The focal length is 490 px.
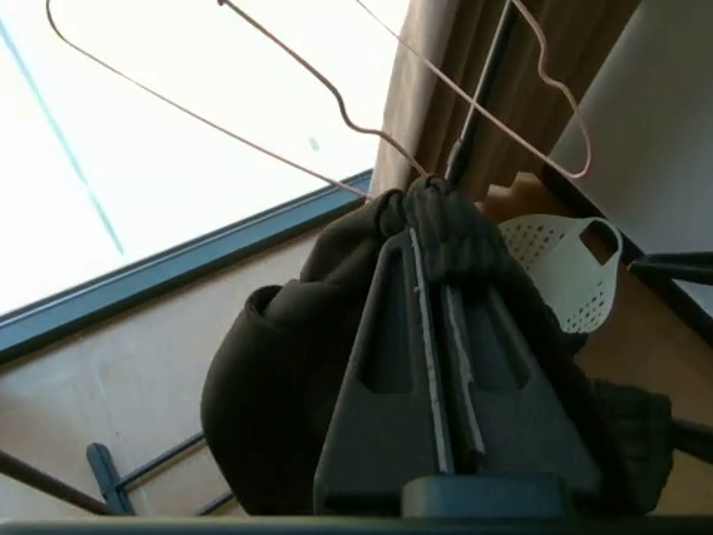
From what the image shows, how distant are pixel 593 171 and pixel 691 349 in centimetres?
72.4

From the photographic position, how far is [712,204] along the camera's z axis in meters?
1.30

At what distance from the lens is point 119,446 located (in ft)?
4.38

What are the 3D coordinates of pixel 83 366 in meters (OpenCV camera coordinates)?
(-0.785, 0.287, 1.454)

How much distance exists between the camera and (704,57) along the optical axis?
1.17 meters

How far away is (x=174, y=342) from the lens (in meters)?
1.51

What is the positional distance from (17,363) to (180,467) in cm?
58.2

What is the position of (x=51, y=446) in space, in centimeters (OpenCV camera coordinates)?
(-80.2, 47.3, 132.6)

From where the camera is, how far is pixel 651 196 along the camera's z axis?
1451mm

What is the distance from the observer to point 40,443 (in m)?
1.33

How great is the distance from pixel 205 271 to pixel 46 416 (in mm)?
594

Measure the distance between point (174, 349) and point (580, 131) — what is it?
58.42 inches

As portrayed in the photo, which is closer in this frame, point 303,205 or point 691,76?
point 691,76

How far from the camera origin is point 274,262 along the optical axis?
5.603ft

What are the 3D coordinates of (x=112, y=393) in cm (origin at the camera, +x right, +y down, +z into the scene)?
(-68.7, 35.6, 141.4)

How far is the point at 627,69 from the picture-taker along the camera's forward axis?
1.36 metres

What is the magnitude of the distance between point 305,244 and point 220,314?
1.235 feet

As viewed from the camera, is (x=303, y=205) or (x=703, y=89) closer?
(x=703, y=89)

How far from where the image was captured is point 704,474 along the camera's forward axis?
1.34 m

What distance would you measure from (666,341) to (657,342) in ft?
0.13
